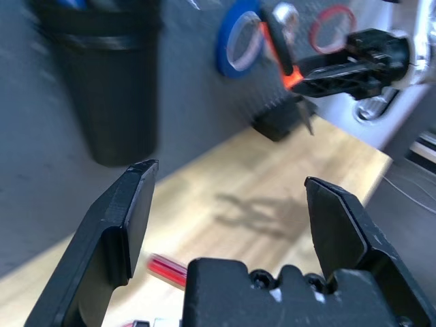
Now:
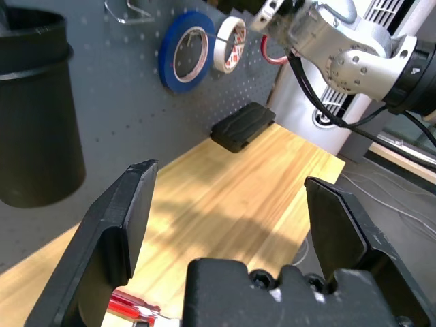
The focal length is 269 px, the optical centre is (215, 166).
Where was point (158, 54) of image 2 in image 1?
[216, 39]
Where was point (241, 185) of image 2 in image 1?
[283, 173]
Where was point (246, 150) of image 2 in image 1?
[287, 139]
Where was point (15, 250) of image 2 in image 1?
[80, 216]
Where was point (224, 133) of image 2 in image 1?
[266, 121]
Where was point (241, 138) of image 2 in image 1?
[282, 127]
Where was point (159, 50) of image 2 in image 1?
[218, 35]
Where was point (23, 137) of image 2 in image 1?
[117, 101]
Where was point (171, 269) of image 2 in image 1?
[216, 246]
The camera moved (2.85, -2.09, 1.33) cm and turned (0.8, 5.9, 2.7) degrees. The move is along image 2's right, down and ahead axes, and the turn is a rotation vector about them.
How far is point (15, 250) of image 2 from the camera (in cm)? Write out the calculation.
In image 1: (80, 216)
Lens distortion: small
With the camera's turn undone = (80, 216) rotated by (-0.8, -5.9, -2.7) degrees = (46, 230)
Parallax in x = 46 - 15 = 31 px
Pixels from centre = 46 - 215 = -169 px
Depth = (focal length · move right - pixels from centre · move ahead) / parallax = (269 · 2.85 - (-169) · 1.33) / 31 = (766.65 - (-224.77)) / 31 = 991.42 / 31 = 32.0 cm
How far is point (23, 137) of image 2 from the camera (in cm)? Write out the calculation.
In image 1: (117, 101)
Lens distortion: small
With the camera's turn undone = (117, 101) rotated by (-0.8, -5.9, -2.7) degrees = (82, 108)
Parallax in x = 82 - 23 = 59 px
Pixels from centre = 82 - 215 = -133 px
Depth = (focal length · move right - pixels from centre · move ahead) / parallax = (269 · 2.85 - (-133) · 1.33) / 59 = (766.65 - (-176.89)) / 59 = 943.54 / 59 = 16.0 cm
